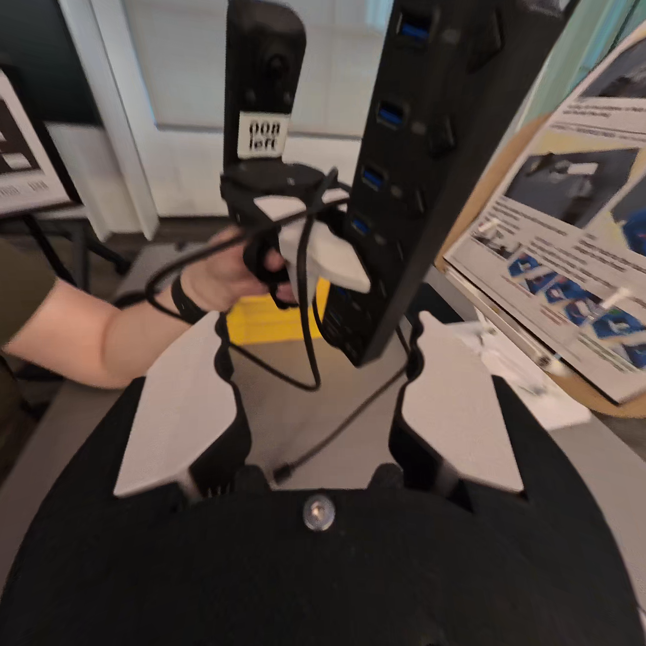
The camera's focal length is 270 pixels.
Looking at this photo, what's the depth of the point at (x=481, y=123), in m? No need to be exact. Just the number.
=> 0.08
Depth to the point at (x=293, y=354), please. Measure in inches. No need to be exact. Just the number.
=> 18
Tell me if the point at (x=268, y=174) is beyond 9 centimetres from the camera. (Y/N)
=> Y
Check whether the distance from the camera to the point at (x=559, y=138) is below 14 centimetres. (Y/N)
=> N
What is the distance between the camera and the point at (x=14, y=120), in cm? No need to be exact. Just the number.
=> 63
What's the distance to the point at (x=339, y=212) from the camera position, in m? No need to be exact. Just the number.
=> 0.18
